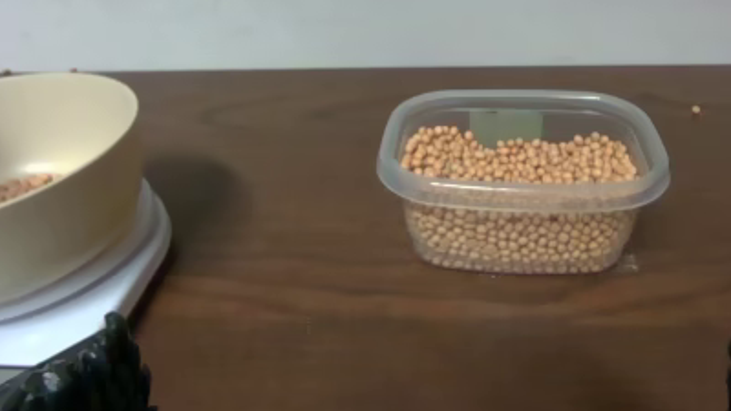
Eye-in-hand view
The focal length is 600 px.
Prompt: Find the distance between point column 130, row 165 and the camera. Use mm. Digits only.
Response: 328

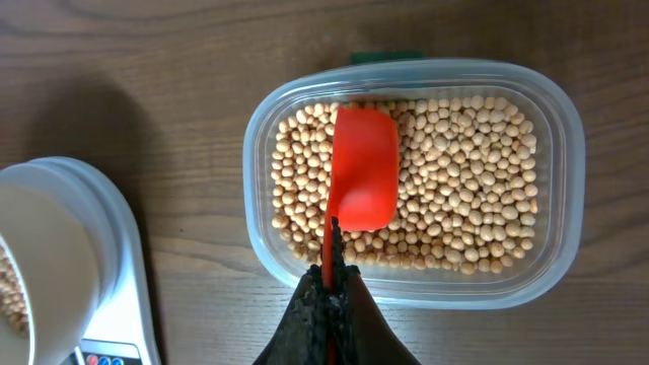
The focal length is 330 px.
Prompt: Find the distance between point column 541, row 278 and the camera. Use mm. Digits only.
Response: 150

